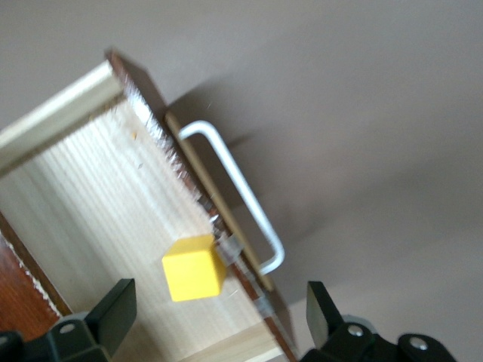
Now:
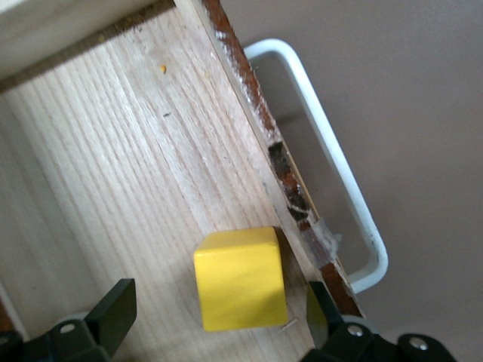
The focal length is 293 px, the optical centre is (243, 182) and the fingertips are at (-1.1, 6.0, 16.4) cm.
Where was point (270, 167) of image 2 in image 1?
[200, 207]
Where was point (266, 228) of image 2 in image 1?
[209, 236]
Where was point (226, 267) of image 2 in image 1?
[181, 265]
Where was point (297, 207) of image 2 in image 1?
[218, 230]
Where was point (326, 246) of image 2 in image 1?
[230, 253]
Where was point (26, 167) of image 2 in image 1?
[53, 205]
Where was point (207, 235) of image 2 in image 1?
[175, 241]
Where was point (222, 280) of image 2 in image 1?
[179, 273]
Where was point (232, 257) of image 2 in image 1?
[184, 259]
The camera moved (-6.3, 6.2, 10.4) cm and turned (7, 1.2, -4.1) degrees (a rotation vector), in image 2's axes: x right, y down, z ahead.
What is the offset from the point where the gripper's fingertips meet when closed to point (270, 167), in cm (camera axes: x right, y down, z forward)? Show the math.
In image 1: (200, 207)
Lens distortion: small
Corrected for the turn = (200, 207) rotated by (-7, -1.2, 4.1) degrees = (190, 240)
Disparity in x = 190 - 270 = -80 px
Pixels from centre = 190 - 243 = -53 px
Depth = (focal length · move right - pixels from centre · move ahead) / disparity = (293 · (-6.3) - (-53) · 10.4) / (-80) = (-1845.9 - (-551.2)) / (-80) = -1294.7 / (-80) = 16.2 cm
Right of the camera = (x - centre x) · depth / focal length = (270 - 243) · 16.2 / 293 = 1.5 cm
Down from the camera = (y - centre y) · depth / focal length = (167 - 182) · 16.2 / 293 = -0.8 cm
From the fingertips = (right, down, depth) - fingertips = (1.5, -0.8, 16.2) - (-1.1, 6.0, 16.4) = (2.6, -6.8, -0.2) cm
If I closed now, would that point be between the fingertips? no
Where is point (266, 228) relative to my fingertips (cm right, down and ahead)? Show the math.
In image 1: (209, 236)
Lens distortion: small
Corrected for the turn = (209, 236) rotated by (-7, -1.2, 4.1) degrees = (196, 271)
Disparity in x = 196 - 266 = -70 px
Pixels from centre = 196 - 243 = -47 px
Depth = (focal length · move right - pixels from centre · move ahead) / disparity = (293 · (-6.3) - (-47) · 10.4) / (-70) = (-1845.9 - (-488.8)) / (-70) = -1357.1 / (-70) = 19.4 cm
Right of the camera = (x - centre x) · depth / focal length = (266 - 243) · 19.4 / 293 = 1.5 cm
Down from the camera = (y - centre y) · depth / focal length = (228 - 182) · 19.4 / 293 = 3.0 cm
From the fingertips = (right, down, depth) - fingertips = (1.5, 3.0, 19.4) - (-1.1, 6.0, 16.4) = (2.6, -3.0, 3.0) cm
If I closed now, would that point be between the fingertips? no
